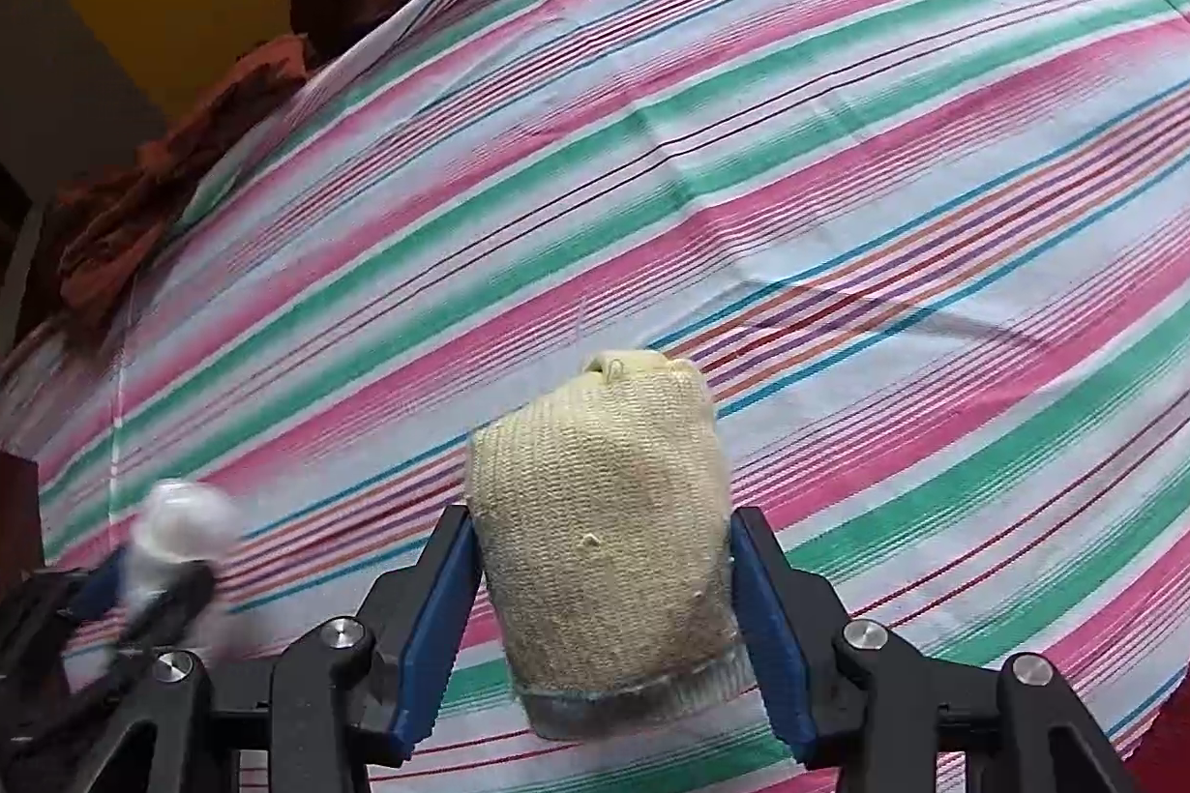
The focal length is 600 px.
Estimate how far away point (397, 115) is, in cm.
29.7
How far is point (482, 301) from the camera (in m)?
0.229
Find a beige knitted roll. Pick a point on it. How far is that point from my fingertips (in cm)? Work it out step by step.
Where the fingertips would meet: at (605, 524), depth: about 12.9 cm
Beige knitted roll: at (595, 489), depth: about 9.7 cm
Forward = object depth - fingertip depth = 9.7 - 12.9 = -3.2 cm
Right of the fingertips: about -0.2 cm
Down from the fingertips: about -1.5 cm
Total distance = sqrt(forward^2 + right^2 + down^2) = sqrt((-3.2)^2 + (-0.2)^2 + (-1.5)^2) = 3.5 cm
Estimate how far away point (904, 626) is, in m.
0.141
